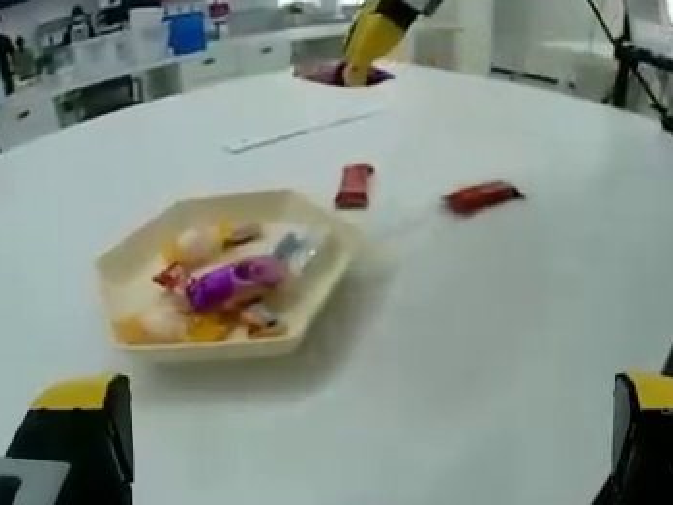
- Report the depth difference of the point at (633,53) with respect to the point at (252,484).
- Depth difference is 49.4 cm.
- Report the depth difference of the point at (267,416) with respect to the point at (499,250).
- Depth difference is -11.8 cm.
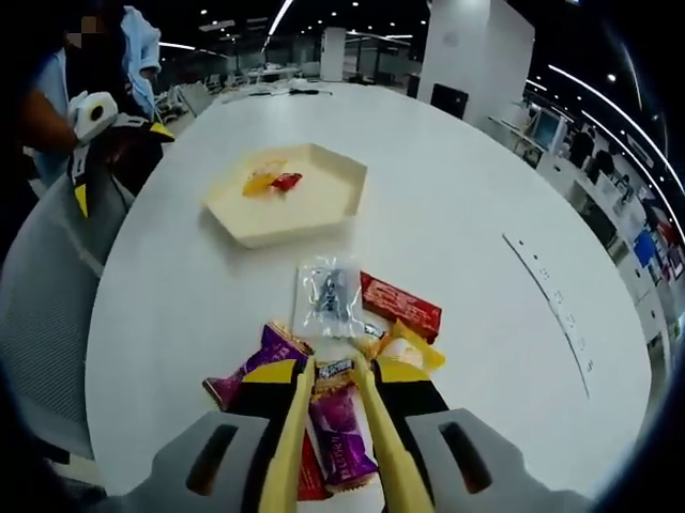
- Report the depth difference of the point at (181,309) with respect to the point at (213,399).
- Depth difference is 4.4 cm.
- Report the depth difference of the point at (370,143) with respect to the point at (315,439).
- Depth difference is 31.8 cm.
